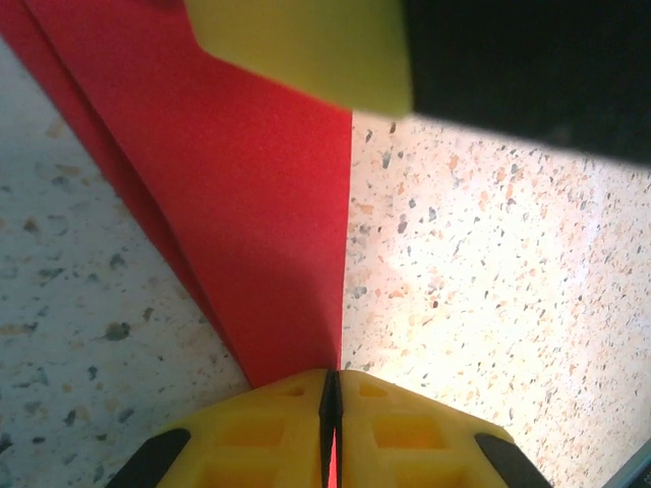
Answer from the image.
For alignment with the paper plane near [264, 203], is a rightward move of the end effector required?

No

